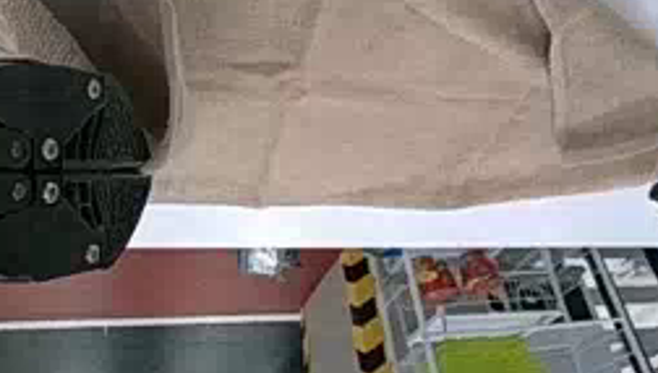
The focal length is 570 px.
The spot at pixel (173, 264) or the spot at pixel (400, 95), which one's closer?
The spot at pixel (400, 95)

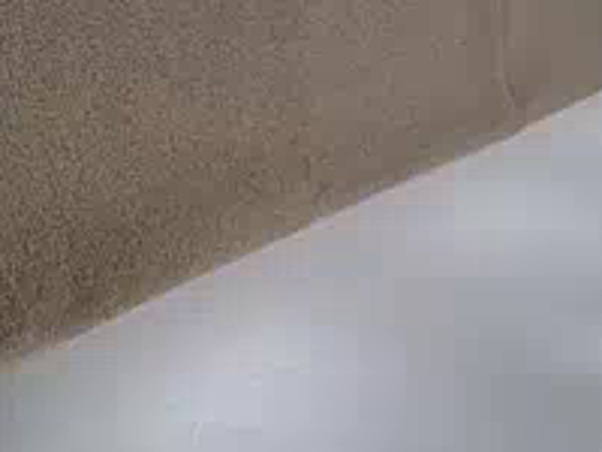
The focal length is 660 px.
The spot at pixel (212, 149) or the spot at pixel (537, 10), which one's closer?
The spot at pixel (212, 149)

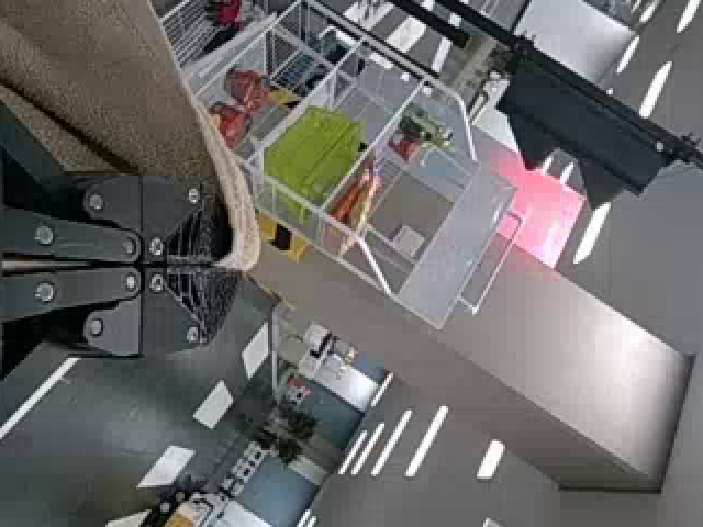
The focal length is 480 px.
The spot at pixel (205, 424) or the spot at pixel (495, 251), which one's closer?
The spot at pixel (495, 251)

